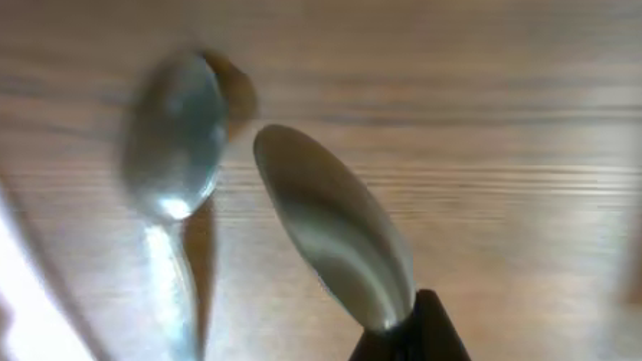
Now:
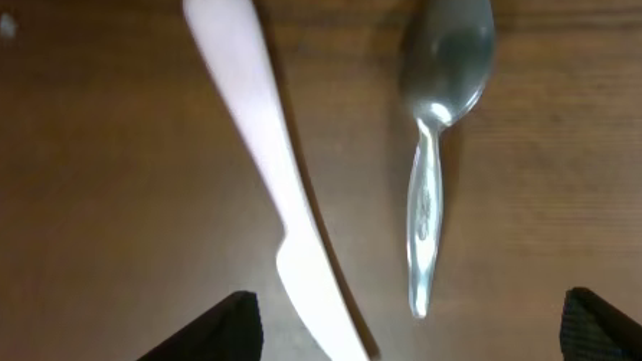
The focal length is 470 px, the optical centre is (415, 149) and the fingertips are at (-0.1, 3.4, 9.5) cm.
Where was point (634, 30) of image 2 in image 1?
[380, 126]
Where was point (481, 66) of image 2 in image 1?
[213, 154]
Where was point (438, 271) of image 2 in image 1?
[204, 343]
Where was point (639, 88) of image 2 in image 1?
[391, 178]
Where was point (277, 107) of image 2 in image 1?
out of view
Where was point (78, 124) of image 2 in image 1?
out of view
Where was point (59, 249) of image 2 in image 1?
out of view
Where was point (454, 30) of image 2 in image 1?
[182, 119]
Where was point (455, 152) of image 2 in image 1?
[208, 232]
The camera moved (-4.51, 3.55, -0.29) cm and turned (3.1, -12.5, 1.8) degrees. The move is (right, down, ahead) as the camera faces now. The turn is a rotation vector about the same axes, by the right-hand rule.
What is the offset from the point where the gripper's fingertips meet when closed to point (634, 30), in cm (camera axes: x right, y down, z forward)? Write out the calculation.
Match in image 1: (380, 126)
Lens distortion: small
Corrected for the turn = (380, 126) rotated by (-3.1, 12.5, -1.8) degrees = (483, 151)
Disparity in x = 483 − 634 = -151 px
Pixels from centre = 483 − 415 = 68 px
Depth = (focal length × move right − pixels from centre × move ahead) ÷ disparity = (470 × (-4.51) − 68 × (-0.29)) ÷ (-151) = (-2119.7 − (-19.72)) ÷ (-151) = -2099.98 ÷ (-151) = 13.9 cm
Right of the camera = (x − centre x) × depth ÷ focal length = (634 − 415) × 13.9 ÷ 470 = 6.5 cm
Down from the camera = (y − centre y) × depth ÷ focal length = (30 − 149) × 13.9 ÷ 470 = -3.5 cm
Offset = (right, down, depth) − fingertips = (6.5, -3.5, 13.9) − (-0.1, 3.4, 9.5) = (6.6, -6.9, 4.4) cm
Between the fingers? no
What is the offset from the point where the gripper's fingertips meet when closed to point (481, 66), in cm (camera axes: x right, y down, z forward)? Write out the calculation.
Match in image 1: (213, 154)
Lens distortion: small
Corrected for the turn = (213, 154) rotated by (-3.1, 12.5, -1.8) degrees = (326, 183)
Disparity in x = 326 − 481 = -155 px
Pixels from centre = 326 − 415 = -89 px
Depth = (focal length × move right − pixels from centre × move ahead) ÷ disparity = (470 × (-4.51) − (-89) × (-0.29)) ÷ (-155) = (-2119.7 − 25.81) ÷ (-155) = -2145.51 ÷ (-155) = 13.8 cm
Right of the camera = (x − centre x) × depth ÷ focal length = (481 − 415) × 13.8 ÷ 470 = 1.9 cm
Down from the camera = (y − centre y) × depth ÷ focal length = (66 − 149) × 13.8 ÷ 470 = -2.4 cm
Offset = (right, down, depth) − fingertips = (1.9, -2.4, 13.8) − (-0.1, 3.4, 9.5) = (2.0, -5.8, 4.3) cm
Between the fingers? no
